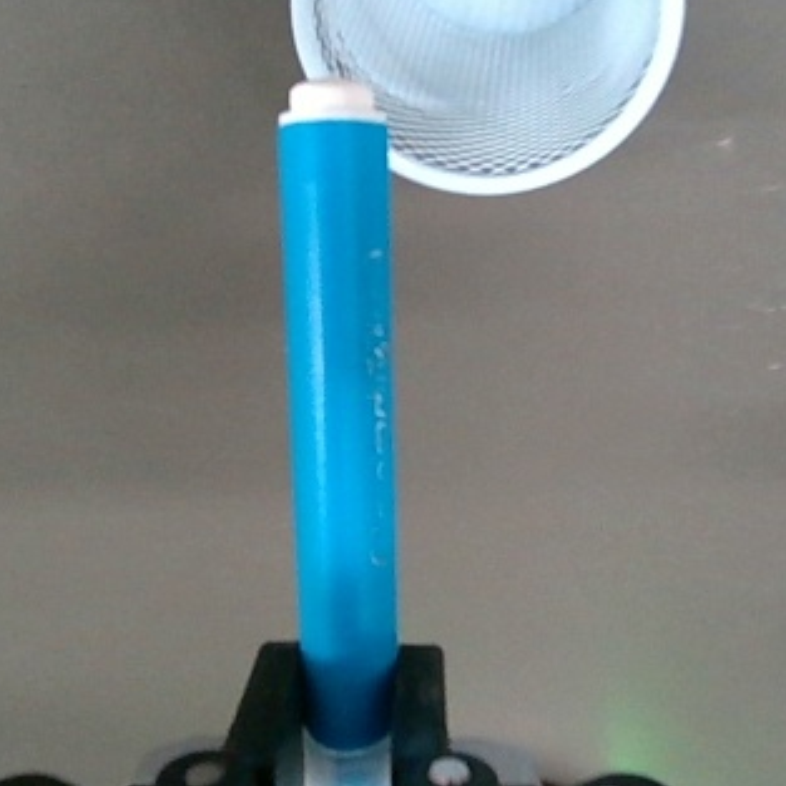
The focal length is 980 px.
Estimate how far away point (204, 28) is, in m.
0.333
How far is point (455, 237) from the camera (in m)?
0.374
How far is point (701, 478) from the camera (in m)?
0.437
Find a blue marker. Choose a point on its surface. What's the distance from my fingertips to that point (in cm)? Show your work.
Where the fingertips would meet: pixel (329, 726), depth ≈ 16.4 cm
Blue marker: pixel (332, 131), depth ≈ 12.9 cm
Forward = object depth - fingertip depth = 12.9 - 16.4 = -3.5 cm
Right of the fingertips ≈ 0.3 cm
Down from the fingertips ≈ -9.2 cm
Total distance = √(forward² + right² + down²) = √((-3.5)² + 0.3² + (-9.2)²) = 9.8 cm
